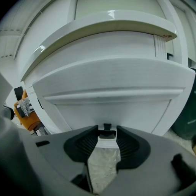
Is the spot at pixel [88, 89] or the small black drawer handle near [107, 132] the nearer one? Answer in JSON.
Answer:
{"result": "spot at pixel [88, 89]"}
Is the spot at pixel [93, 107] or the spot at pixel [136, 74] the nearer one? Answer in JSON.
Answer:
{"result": "spot at pixel [136, 74]"}
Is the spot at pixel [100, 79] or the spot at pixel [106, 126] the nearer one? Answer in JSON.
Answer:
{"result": "spot at pixel [100, 79]"}
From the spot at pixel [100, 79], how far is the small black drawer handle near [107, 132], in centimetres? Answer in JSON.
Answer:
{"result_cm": 9.2}
